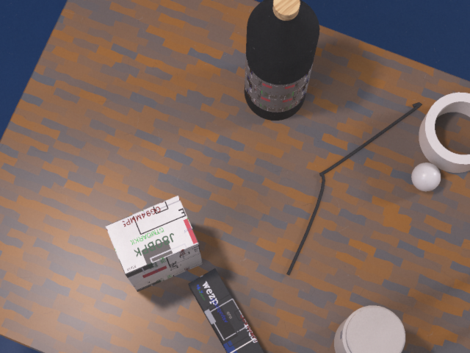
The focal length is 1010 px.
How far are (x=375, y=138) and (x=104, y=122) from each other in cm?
38.4

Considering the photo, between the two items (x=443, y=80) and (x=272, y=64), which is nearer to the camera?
(x=272, y=64)

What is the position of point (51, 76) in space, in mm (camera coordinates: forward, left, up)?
(1441, 262, 143)

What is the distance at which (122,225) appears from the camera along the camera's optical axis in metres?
1.221

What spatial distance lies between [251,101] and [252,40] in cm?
20.2

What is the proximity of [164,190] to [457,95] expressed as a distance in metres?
0.425

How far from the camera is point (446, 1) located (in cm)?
221.6

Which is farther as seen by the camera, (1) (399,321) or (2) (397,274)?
(2) (397,274)

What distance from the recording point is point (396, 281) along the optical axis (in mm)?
1373

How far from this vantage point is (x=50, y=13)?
2.205 m

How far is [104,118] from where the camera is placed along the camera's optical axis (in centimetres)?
142.7

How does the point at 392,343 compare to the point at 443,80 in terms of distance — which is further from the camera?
the point at 443,80

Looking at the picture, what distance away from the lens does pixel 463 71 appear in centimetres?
217.7

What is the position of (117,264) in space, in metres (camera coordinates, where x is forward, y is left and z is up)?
(1.377, 0.161, -0.120)

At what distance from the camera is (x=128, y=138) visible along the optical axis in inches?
55.89

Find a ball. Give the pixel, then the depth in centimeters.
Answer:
(426, 176), 136.8 centimeters

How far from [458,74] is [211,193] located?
96.2 cm

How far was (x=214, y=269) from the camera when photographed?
1.335 m
